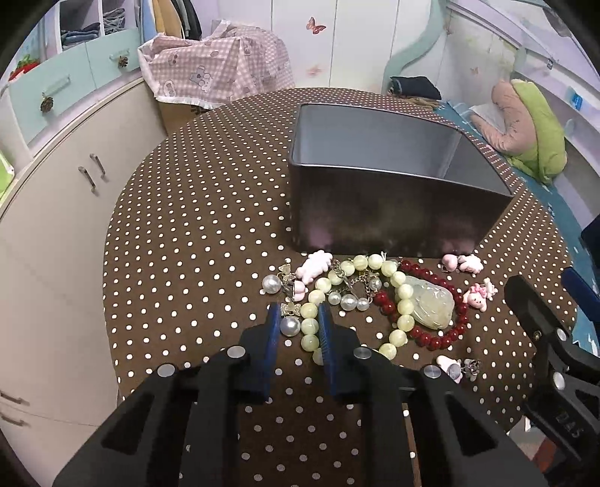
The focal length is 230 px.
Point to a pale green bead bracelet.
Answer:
(397,295)

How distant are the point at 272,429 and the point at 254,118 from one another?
1.153 feet

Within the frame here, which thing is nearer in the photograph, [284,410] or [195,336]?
[284,410]

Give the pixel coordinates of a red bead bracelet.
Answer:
[448,335]

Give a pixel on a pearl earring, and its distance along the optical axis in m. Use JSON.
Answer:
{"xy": [290, 327], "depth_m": 0.124}

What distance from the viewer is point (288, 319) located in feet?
0.41

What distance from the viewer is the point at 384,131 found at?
170 mm

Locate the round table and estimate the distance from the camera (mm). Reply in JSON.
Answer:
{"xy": [195, 224], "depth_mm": 173}

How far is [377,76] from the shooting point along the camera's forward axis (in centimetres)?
123.4

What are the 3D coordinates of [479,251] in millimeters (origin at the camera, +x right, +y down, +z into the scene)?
(155, 0, 158)

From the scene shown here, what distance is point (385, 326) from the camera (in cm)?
12.7

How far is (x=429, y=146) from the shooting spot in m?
0.17

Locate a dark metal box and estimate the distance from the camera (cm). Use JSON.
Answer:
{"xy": [394, 209], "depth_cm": 12.0}

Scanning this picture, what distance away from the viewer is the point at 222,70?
2.105 feet

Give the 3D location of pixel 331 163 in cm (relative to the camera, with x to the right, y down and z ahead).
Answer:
(2.8, -8.1, 20.1)

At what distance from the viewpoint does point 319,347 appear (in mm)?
120

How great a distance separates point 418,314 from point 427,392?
74 millimetres

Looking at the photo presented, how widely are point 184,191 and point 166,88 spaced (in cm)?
91.3

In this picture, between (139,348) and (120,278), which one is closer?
(139,348)

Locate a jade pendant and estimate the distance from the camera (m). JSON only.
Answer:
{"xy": [432, 305], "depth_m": 0.121}

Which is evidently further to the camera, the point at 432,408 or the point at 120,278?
the point at 120,278

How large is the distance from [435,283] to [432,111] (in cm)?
155.0

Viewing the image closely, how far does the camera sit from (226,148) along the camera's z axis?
0.797 feet
